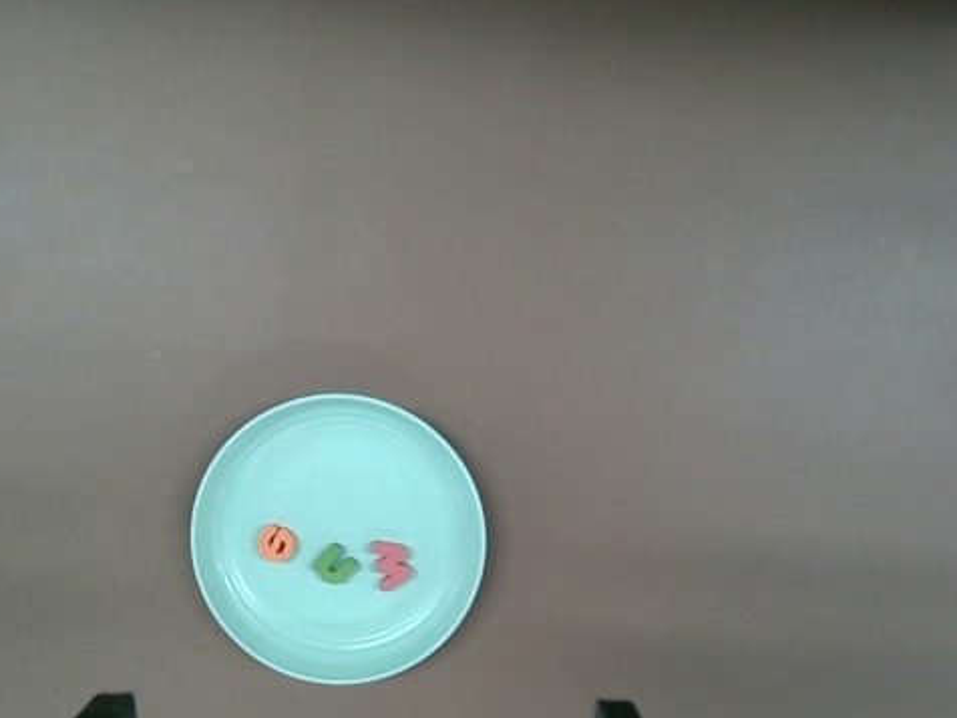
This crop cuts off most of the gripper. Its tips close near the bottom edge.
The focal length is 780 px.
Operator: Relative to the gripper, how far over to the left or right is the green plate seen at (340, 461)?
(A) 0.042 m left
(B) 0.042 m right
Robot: (A) 0.042 m left
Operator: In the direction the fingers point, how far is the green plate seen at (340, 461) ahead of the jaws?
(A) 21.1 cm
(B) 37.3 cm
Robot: (B) 37.3 cm
